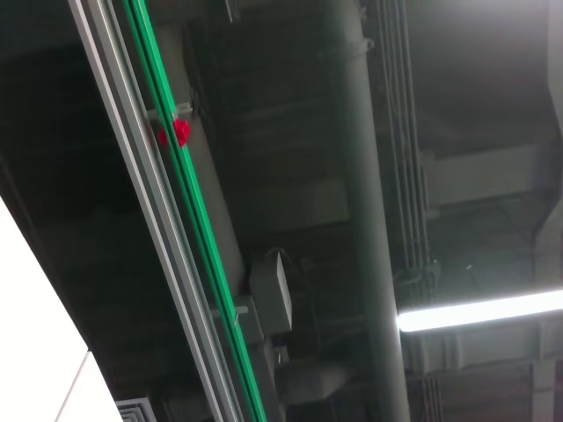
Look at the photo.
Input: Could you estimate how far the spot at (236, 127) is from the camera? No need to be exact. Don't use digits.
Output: nine feet
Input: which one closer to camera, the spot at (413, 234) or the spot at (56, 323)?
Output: the spot at (56, 323)
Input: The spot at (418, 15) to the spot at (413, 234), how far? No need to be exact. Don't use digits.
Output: three feet
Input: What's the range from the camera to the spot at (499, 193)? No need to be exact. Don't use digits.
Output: nine feet
